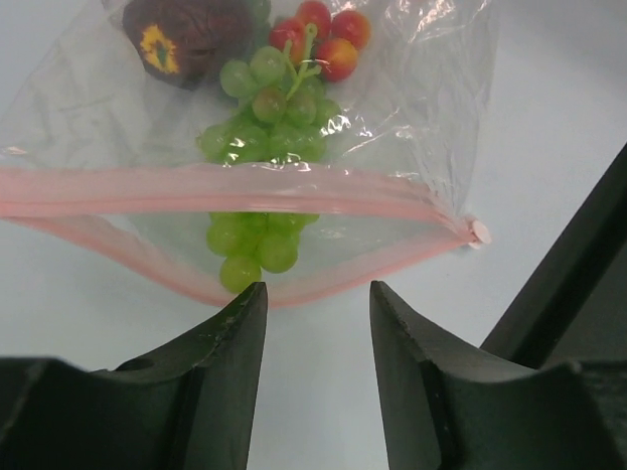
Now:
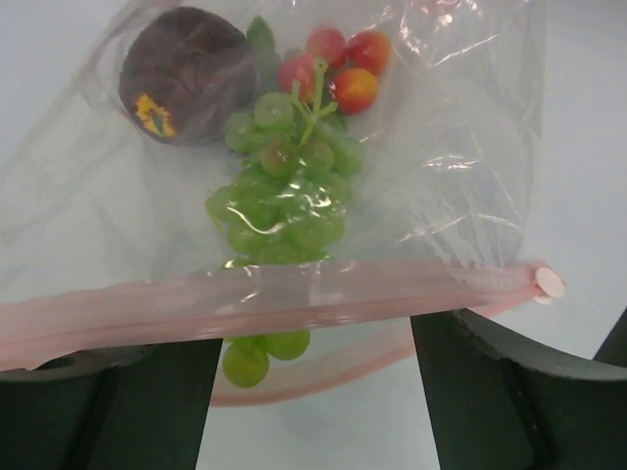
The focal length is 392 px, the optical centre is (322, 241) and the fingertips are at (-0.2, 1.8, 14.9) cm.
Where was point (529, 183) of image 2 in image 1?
[475, 153]
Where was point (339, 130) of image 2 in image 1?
[320, 93]
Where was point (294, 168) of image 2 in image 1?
[280, 117]
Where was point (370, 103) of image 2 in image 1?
[350, 72]
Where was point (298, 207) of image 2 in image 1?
[282, 150]
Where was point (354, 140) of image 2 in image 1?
[332, 102]
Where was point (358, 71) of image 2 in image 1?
[342, 43]
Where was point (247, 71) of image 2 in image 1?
[247, 25]
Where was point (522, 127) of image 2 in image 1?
[474, 105]
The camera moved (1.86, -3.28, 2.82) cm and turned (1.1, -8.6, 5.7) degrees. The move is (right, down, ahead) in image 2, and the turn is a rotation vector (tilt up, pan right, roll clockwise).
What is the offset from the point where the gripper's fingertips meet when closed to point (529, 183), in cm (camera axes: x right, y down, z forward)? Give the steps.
Same point in image 1: (475, 153)
Lens distortion: small
Without the rotation = (475, 153) rotated by (-1.1, 8.6, -5.7) degrees = (536, 136)
Disparity in y = 136 − 183 = -47 px
Pixels from centre = 136 − 241 = -105 px
Depth = (focal length × move down − pixels from centre × move ahead) ÷ disparity = (392 × (-3.28) − (-105) × 2.82) ÷ (-47) = (-1285.76 − (-296.1)) ÷ (-47) = -989.66 ÷ (-47) = 21.1 cm
Right of the camera ≈ 11.3 cm
Down from the camera ≈ -3.1 cm
Offset = (right, down, depth) − fingertips = (11.3, -3.1, 21.1) − (-0.2, 1.8, 14.9) = (11.5, -4.9, 6.2) cm
Between the fingers? no
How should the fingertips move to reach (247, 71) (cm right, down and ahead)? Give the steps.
Same point in image 1: (247, 25)
Lens distortion: small
Without the rotation = (247, 25) rotated by (-1.1, 8.6, -5.7) degrees = (287, 44)
Disparity in x = 287 − 247 = 40 px
Pixels from centre = 287 − 322 = -35 px
Depth = (focal length × move right − pixels from centre × move ahead) ÷ disparity = (392 × 1.86 − (-35) × 2.82) ÷ 40 = (729.12 − (-98.7)) ÷ 40 = 827.82 ÷ 40 = 20.7 cm
Right of the camera = (x − centre x) × depth ÷ focal length = (247 − 322) × 20.7 ÷ 392 = -4.0 cm
Down from the camera = (y − centre y) × depth ÷ focal length = (71 − 241) × 20.7 ÷ 392 = -9.0 cm
Offset = (right, down, depth) − fingertips = (-4.0, -9.0, 20.7) − (-0.2, 1.8, 14.9) = (-3.8, -10.8, 5.8) cm
Between the fingers? no
